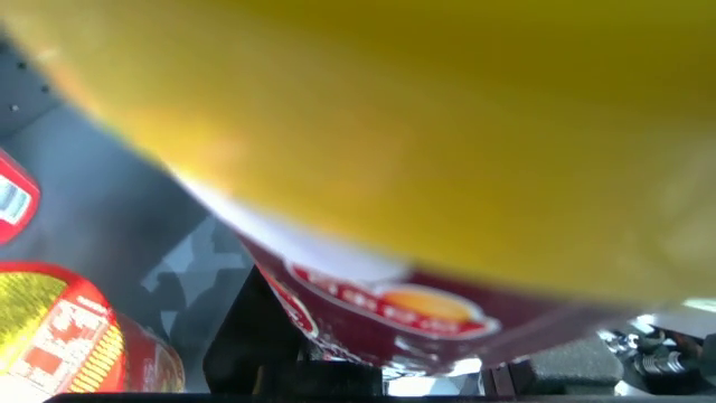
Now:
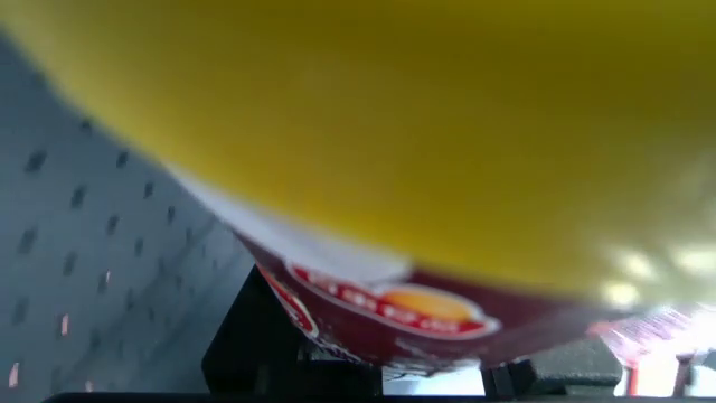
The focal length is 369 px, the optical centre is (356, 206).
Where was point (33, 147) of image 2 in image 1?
out of view
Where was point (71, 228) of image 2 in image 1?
out of view
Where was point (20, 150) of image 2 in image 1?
out of view
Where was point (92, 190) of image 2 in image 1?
out of view
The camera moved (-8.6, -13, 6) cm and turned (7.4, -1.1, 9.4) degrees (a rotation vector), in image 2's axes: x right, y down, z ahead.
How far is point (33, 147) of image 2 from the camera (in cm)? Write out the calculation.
Match in image 1: out of view, so can't triangulate
Depth by eye ≈ 13.7 cm
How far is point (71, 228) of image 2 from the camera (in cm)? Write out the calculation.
Match in image 1: out of view, so can't triangulate
Depth by eye ≈ 16.6 cm
